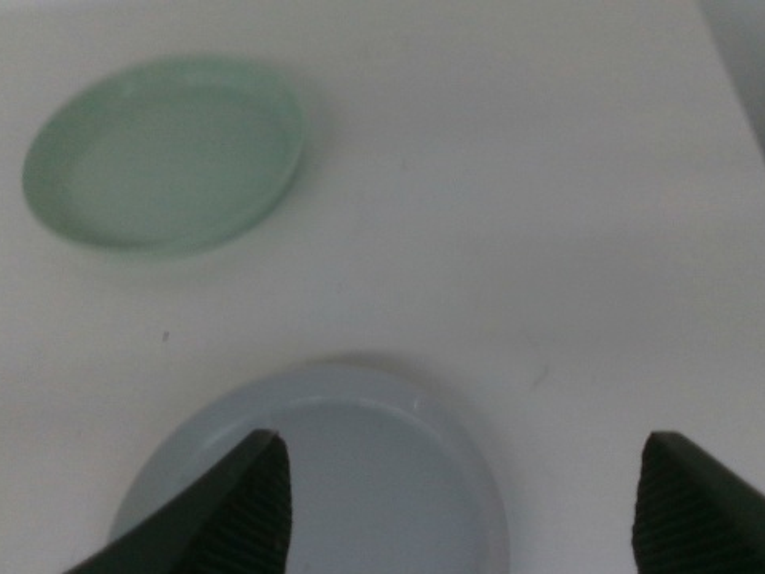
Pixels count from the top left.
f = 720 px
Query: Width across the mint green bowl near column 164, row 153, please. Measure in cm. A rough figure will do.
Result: 19 centimeters.
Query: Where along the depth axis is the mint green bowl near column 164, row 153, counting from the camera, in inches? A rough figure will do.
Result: 20 inches.
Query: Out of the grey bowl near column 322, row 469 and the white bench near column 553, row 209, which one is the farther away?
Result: The white bench.
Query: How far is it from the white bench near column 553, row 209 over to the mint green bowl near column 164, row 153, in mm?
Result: 273 millimeters.
